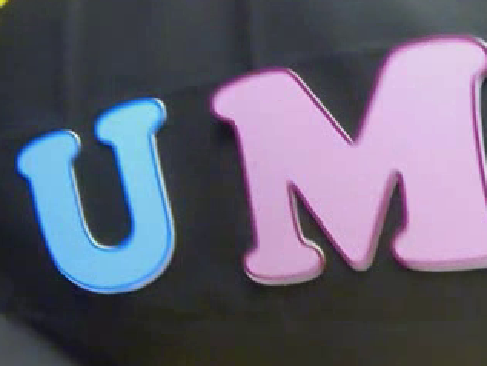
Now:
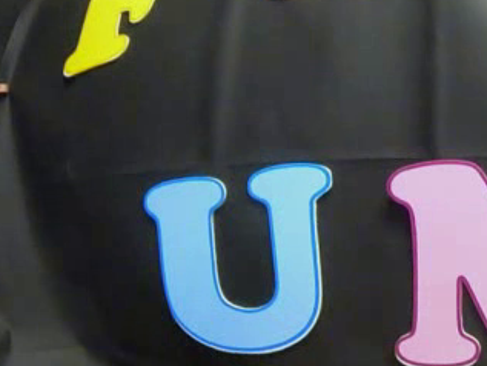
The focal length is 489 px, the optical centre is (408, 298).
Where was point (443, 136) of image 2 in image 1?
[259, 49]
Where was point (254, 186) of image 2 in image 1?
[100, 131]
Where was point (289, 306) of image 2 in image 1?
[147, 239]
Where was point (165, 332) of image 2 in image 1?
[59, 285]
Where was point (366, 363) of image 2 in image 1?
[226, 286]
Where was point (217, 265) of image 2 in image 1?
[82, 210]
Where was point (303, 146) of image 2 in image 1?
[138, 85]
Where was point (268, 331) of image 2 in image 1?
[134, 266]
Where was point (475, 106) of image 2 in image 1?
[289, 16]
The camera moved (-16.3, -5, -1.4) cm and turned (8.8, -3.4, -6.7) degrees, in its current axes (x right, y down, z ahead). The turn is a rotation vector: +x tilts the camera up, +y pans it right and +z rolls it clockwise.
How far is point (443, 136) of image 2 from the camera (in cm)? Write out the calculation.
Match in image 1: (259, 49)
Lens distortion: too large to triangulate
Depth by eye ≈ 60.4 cm
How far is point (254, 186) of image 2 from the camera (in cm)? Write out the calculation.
Match in image 1: (100, 131)
Lens distortion: too large to triangulate
Depth by eye ≈ 66.5 cm
